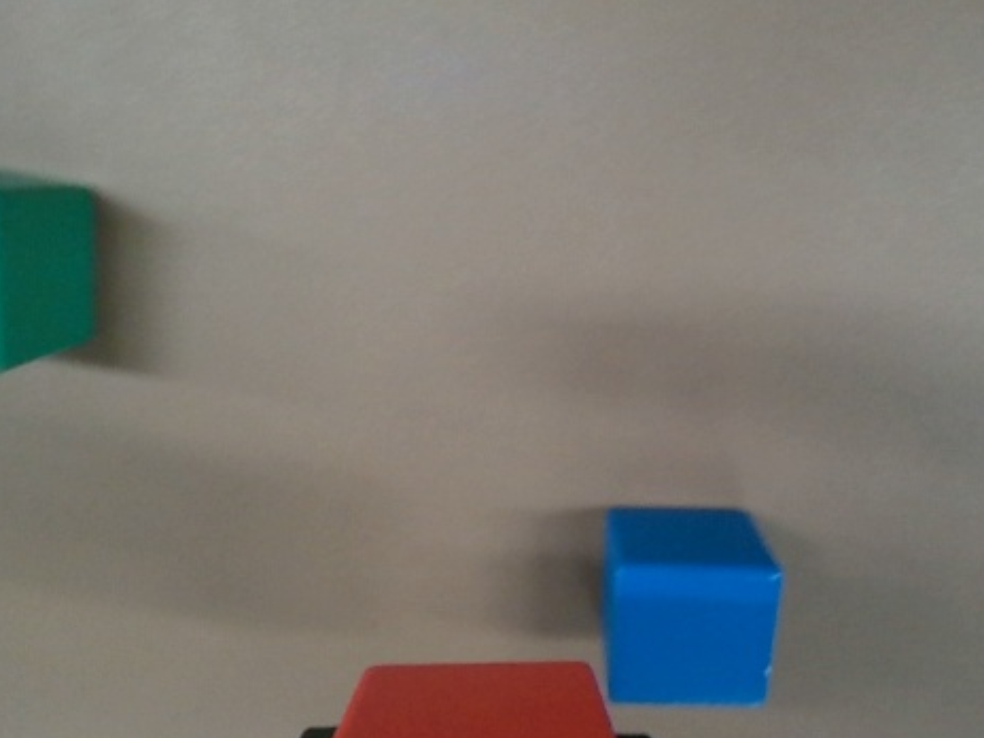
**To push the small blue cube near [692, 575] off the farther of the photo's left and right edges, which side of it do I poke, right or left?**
right

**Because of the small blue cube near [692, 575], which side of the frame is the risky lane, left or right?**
right

